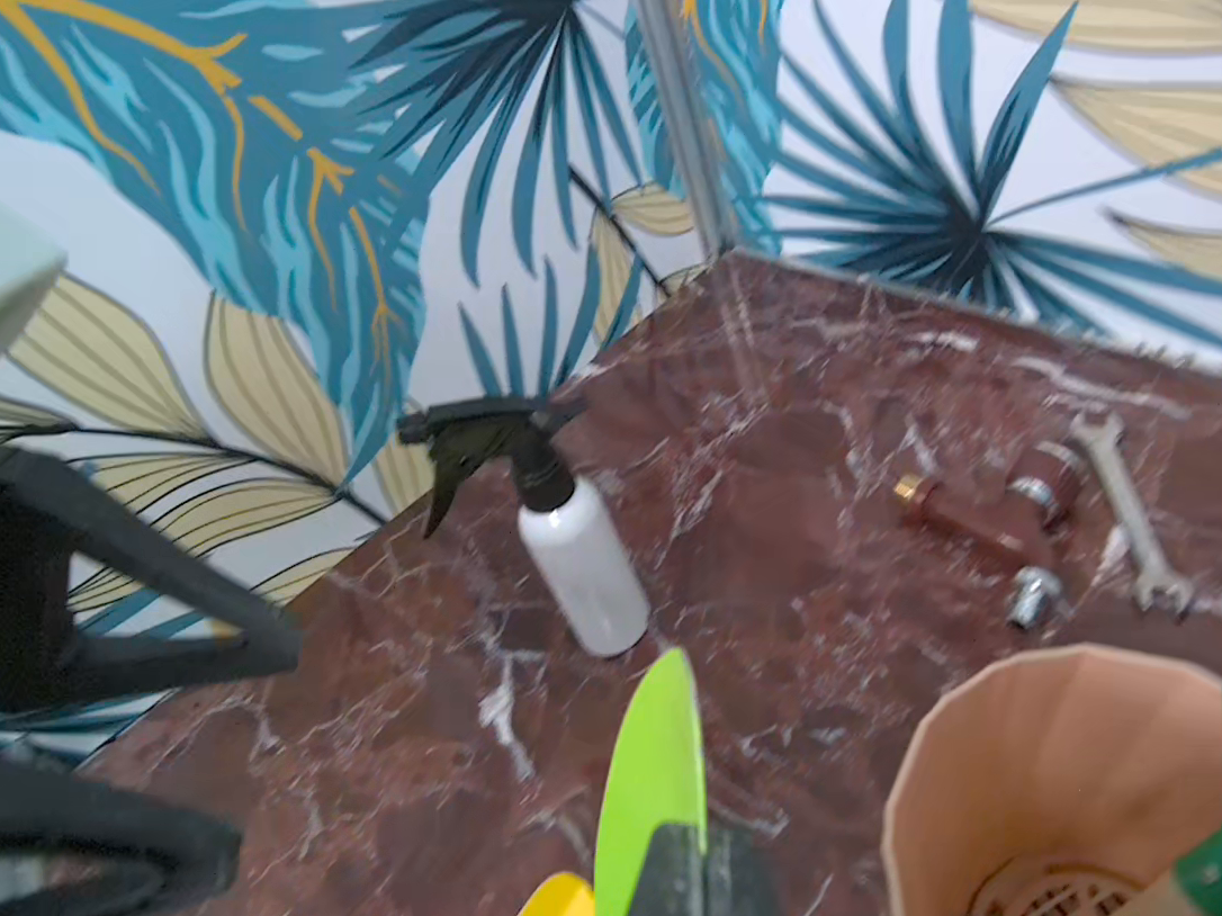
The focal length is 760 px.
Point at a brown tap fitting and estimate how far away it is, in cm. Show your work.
Location: (1005, 522)
Endpoints: (975, 545), (1072, 452)
Span in pixels = sqrt((1072 - 975)^2 + (545 - 452)^2) = 134 px
True span: about 7.6 cm
Distance from the camera = focal length * true span / span in pixels = 760 * 7.6 / 134 = 43.1 cm
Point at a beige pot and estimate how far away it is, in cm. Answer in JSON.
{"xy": [1072, 766], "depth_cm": 30.3}
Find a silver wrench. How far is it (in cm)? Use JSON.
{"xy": [1162, 584], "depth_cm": 40.6}
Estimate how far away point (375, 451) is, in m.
0.679
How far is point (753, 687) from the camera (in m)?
0.432
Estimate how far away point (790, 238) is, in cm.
78.8
